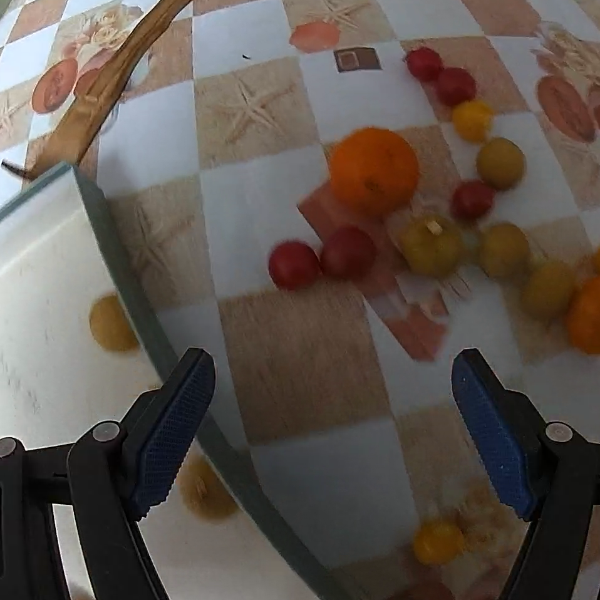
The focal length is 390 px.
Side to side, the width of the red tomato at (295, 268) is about 0.021 metres.
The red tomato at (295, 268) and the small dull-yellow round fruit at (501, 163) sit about 0.105 metres from each other.
